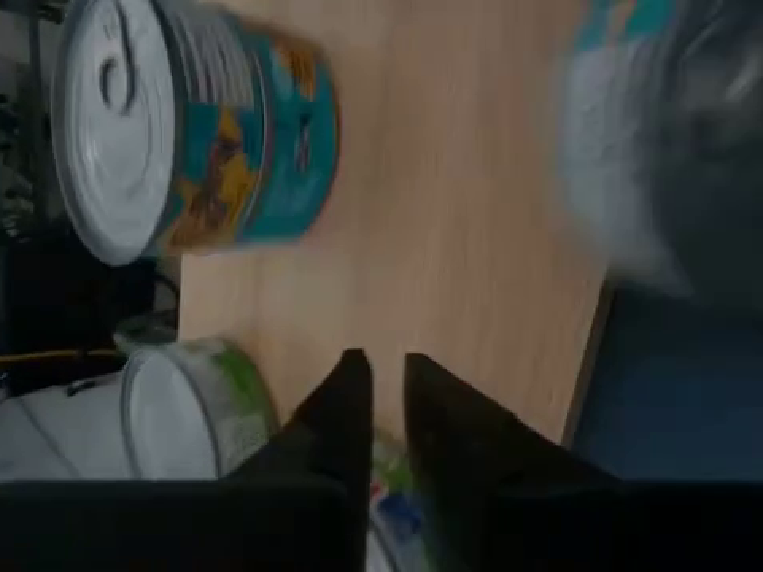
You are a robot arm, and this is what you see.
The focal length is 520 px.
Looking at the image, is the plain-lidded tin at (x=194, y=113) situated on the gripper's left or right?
The answer is left.

